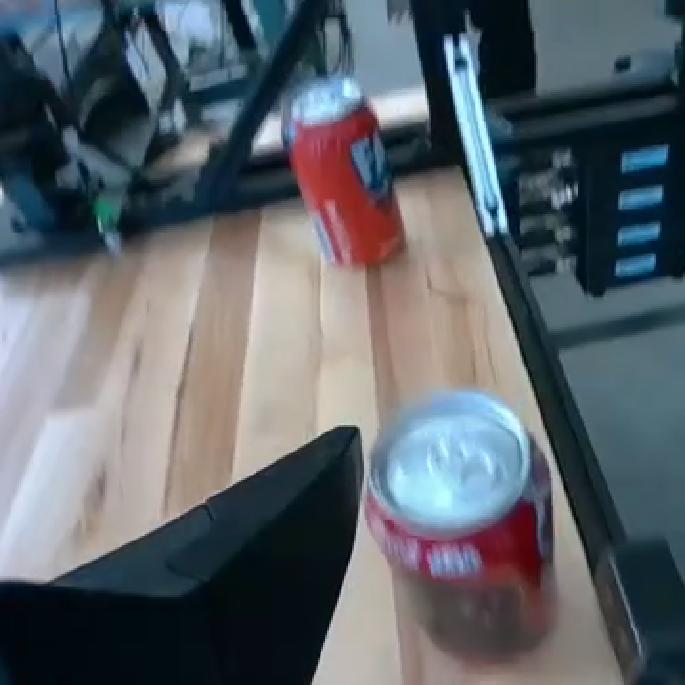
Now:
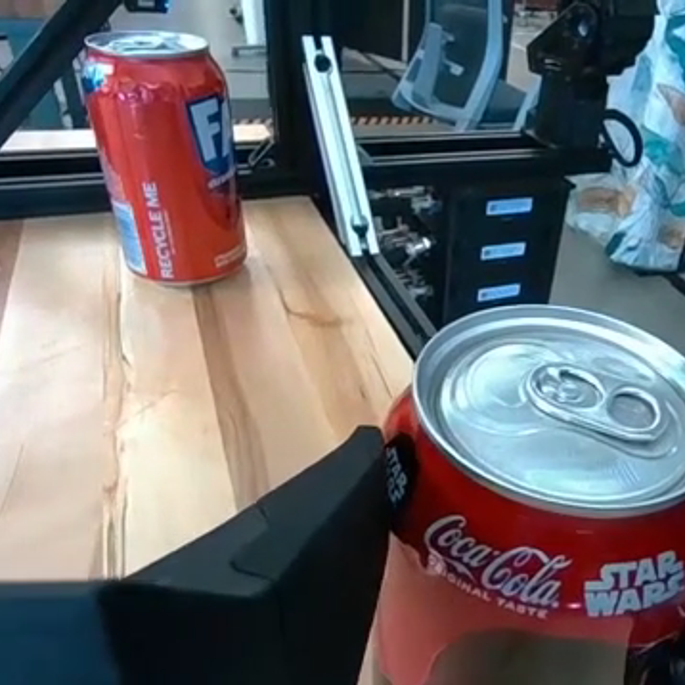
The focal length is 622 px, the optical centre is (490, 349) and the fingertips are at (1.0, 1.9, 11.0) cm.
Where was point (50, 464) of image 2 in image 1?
[280, 406]
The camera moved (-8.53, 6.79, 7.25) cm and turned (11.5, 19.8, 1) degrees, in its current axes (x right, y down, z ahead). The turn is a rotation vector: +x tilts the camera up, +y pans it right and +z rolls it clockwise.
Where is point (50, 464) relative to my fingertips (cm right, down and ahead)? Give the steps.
Match in image 1: (280, 406)
Lens distortion: small
Without the rotation = (280, 406) rotated by (-11.5, -19.8, -1) degrees = (-20, 571)
Disparity in y = 571 − 464 = 107 px
Pixels from centre = 571 − 349 = 222 px
Depth = (focal length × move down − pixels from centre × move ahead) / disparity = (622 × 6.79 − 222 × 7.25) / 107 = (4223.38 − 1609.5) / 107 = 2613.88 / 107 = 24.4 cm
Right of the camera ≈ -17.5 cm
Down from the camera ≈ 4.6 cm
From the fingertips = (right, down, depth) − fingertips = (-17.5, 4.6, 24.4) − (1.0, 1.9, 11.0) = (-18.5, 2.7, 13.4) cm
Is that point where the fingertips would close? no
